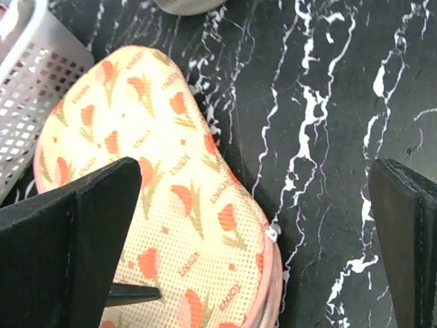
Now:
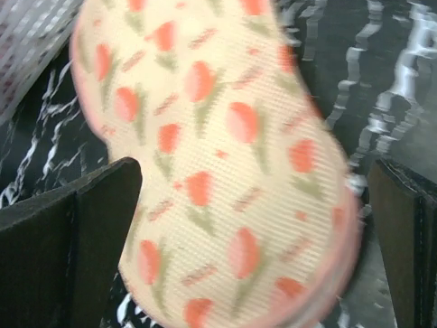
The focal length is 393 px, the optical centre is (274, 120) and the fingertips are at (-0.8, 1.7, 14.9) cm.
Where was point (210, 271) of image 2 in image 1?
out of view
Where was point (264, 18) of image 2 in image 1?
[189, 115]
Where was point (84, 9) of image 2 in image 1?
[45, 130]
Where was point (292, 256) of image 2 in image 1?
[229, 302]
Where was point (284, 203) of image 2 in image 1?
[218, 260]
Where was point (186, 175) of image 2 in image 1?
[138, 254]
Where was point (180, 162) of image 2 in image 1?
[133, 243]
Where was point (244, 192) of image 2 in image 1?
[185, 258]
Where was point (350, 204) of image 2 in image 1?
[272, 249]
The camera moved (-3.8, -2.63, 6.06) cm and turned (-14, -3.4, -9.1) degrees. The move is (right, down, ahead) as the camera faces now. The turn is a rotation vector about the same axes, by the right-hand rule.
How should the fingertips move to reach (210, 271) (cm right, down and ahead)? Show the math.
In image 1: out of view, so can't triangulate
Depth by eye ≈ 23.9 cm
Right of the camera = (x - centre x) * depth / focal length = (210 - 274) * 23.9 / 393 = -3.9 cm
Down from the camera = (y - centre y) * depth / focal length = (271 - 120) * 23.9 / 393 = 9.2 cm
Offset = (right, down, depth) - fingertips = (-3.9, 9.2, 23.9) - (-0.8, 1.7, 14.9) = (-3.1, 7.5, 9.0) cm
Would the fingertips close on that exact spot? no
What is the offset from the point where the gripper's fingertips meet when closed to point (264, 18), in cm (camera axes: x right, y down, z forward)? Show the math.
In image 1: (189, 115)
Lens distortion: small
Without the rotation = (189, 115) rotated by (14, 3.4, 9.1) degrees = (220, 6)
Disparity in x = 220 - 264 = -44 px
Pixels from centre = 220 - 274 = -54 px
Depth = (focal length * move right - pixels from centre * move ahead) / disparity = (393 * (-3.8) - (-54) * 6.06) / (-44) = (-1493.4 - (-327.24)) / (-44) = -1166.16 / (-44) = 26.5 cm
Right of the camera = (x - centre x) * depth / focal length = (264 - 274) * 26.5 / 393 = -0.7 cm
Down from the camera = (y - centre y) * depth / focal length = (18 - 120) * 26.5 / 393 = -6.9 cm
Offset = (right, down, depth) - fingertips = (-0.7, -6.9, 26.5) - (-0.8, 1.7, 14.9) = (0.1, -8.6, 11.6) cm
Would the fingertips close on that exact spot? no
